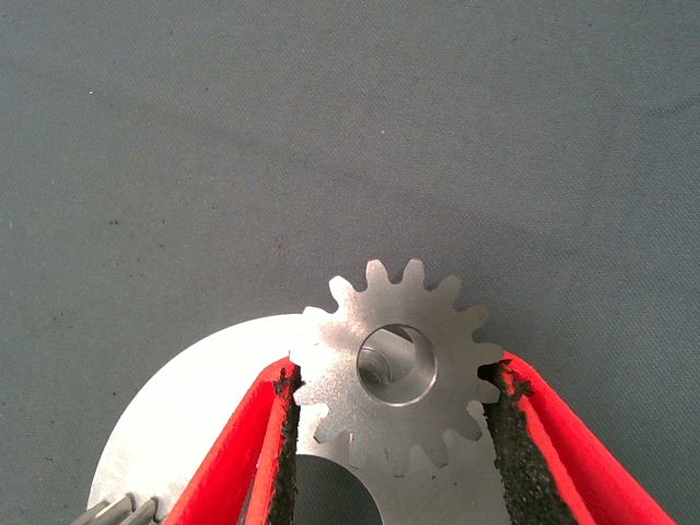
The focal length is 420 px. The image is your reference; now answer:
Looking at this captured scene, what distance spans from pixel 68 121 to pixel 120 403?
4.04 inches

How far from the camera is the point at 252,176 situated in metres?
0.147

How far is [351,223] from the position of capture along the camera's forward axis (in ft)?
0.474

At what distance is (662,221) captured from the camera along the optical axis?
138 mm

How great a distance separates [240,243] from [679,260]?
0.147 metres

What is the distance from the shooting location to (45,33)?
15.5 cm

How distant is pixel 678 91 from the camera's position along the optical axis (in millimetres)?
142

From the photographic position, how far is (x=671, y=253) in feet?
0.450

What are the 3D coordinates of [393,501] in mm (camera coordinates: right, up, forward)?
(11, -77, 130)

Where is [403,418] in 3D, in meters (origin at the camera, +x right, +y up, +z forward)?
(0.008, -0.030, 0.077)

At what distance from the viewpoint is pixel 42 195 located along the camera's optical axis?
0.150 m

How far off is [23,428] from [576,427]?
0.170 m

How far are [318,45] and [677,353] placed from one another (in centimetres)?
16.0

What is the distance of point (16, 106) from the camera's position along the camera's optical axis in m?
0.153
